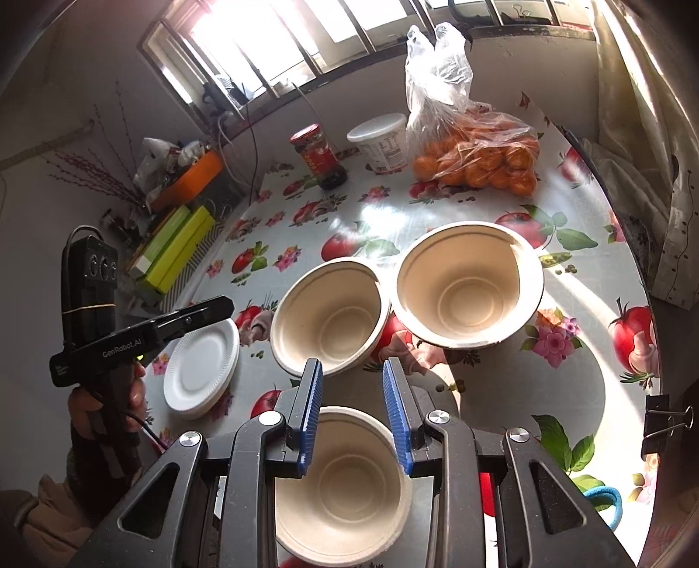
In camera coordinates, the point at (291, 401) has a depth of 0.091 m.
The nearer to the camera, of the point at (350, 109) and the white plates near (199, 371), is the white plates near (199, 371).
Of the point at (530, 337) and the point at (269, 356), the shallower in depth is the point at (530, 337).
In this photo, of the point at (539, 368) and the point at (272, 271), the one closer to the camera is the point at (539, 368).
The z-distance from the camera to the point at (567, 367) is 0.162 m.
